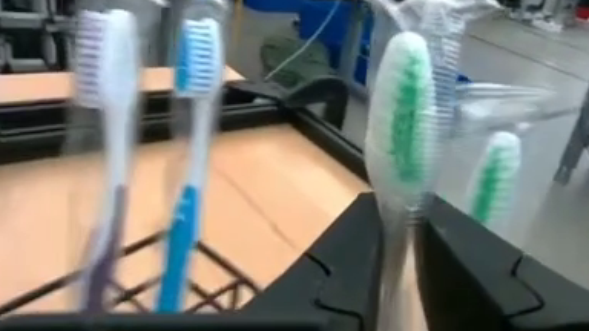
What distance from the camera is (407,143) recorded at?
0.320ft

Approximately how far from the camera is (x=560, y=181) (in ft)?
8.142

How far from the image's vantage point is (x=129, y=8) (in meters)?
0.149

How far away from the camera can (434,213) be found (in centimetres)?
9.1

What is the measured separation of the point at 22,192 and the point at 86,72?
269mm

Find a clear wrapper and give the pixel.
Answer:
[399, 132]

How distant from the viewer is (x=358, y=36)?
9.821 feet

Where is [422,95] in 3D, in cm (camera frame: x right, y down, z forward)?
(2.6, -1.4, 9.7)

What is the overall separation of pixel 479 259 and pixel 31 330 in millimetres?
56

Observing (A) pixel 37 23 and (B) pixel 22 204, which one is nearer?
(B) pixel 22 204

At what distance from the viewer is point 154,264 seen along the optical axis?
336mm

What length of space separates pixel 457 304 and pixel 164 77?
554mm

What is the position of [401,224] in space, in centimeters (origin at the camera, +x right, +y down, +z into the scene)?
(2.2, 1.2, 9.9)

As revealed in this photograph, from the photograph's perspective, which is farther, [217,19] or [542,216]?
[542,216]

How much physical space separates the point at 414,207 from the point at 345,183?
1.201 feet

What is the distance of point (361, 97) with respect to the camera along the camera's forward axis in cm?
319.6

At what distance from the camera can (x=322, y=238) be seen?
81 millimetres

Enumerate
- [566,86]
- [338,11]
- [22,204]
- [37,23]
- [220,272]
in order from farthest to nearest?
[566,86] → [338,11] → [37,23] → [22,204] → [220,272]
